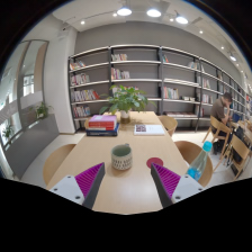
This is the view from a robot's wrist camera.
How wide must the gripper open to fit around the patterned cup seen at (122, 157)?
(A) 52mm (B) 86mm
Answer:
B
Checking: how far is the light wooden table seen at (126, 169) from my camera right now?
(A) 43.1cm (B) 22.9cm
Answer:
A
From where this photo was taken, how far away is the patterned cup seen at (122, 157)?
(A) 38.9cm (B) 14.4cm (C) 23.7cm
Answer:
A
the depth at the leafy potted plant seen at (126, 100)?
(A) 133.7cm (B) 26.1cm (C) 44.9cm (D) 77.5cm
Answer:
D
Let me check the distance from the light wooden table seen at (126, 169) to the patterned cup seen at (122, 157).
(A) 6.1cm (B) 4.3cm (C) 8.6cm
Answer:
C
